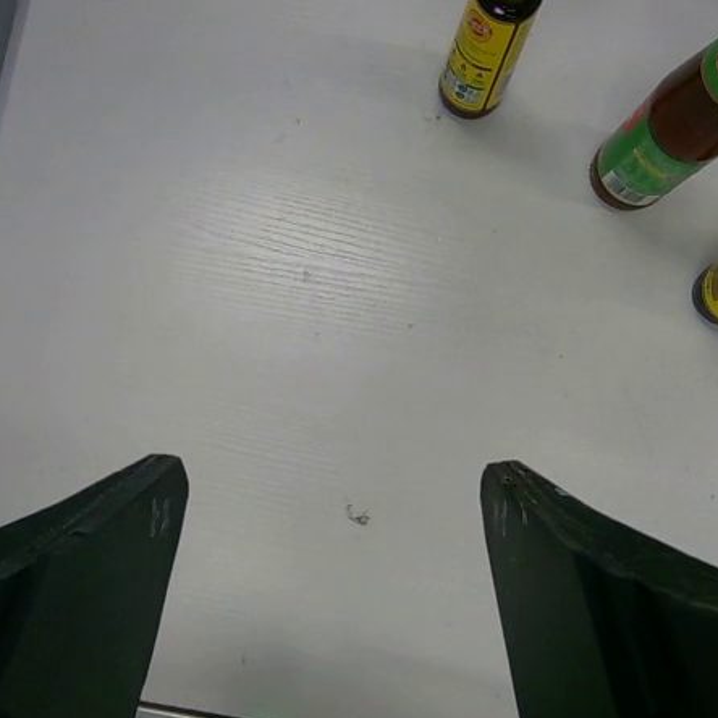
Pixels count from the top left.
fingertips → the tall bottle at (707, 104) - 0.286 m.
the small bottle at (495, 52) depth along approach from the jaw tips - 0.291 m.
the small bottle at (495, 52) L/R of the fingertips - Right.
